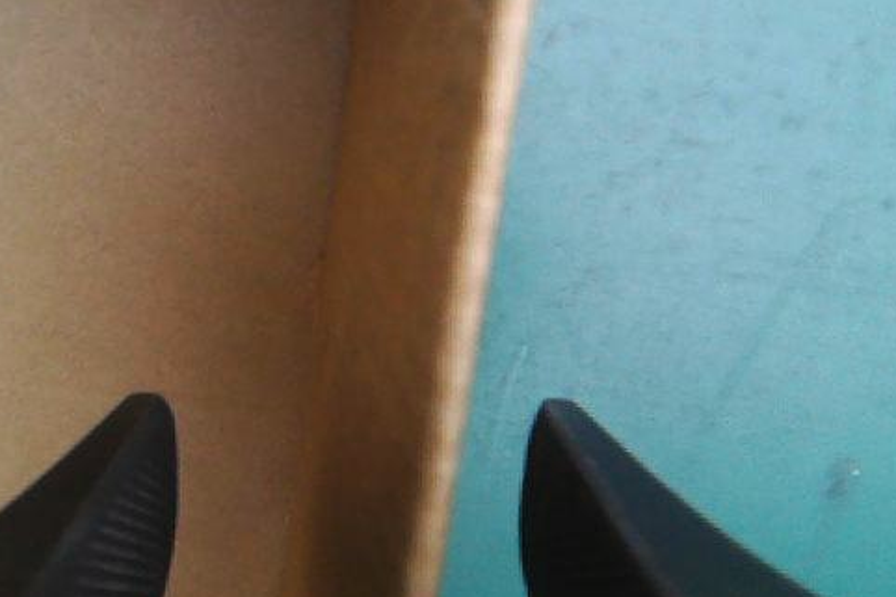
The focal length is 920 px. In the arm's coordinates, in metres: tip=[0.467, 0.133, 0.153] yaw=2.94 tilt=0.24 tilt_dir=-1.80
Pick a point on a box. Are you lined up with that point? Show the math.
Box: at (129, 106)
Spot straight below the gripper: (344, 358)
Offset right in the image ~ -0.041 m
Offset up in the image ~ 0.047 m
Image right, in the arm's axes = (cos(yaw), sin(yaw)) = (cos(2.94), sin(2.94)) = (-0.980, 0.200)
Image up, in the arm's axes = (-sin(yaw), cos(yaw)) = (-0.200, -0.980)
Move = offset right * image right + offset up * image up = -0.041 * (-0.980, 0.200) + 0.047 * (-0.200, -0.980) = (0.031, -0.054) m
Goal = tip + move = (0.467, 0.133) + (0.031, -0.054) = (0.498, 0.079) m
Length of the move = sqrt(0.031**2 + (-0.054)**2) = 0.062 m
Lined up (within 0.02 m)? 0.062 >= 0.02, so no
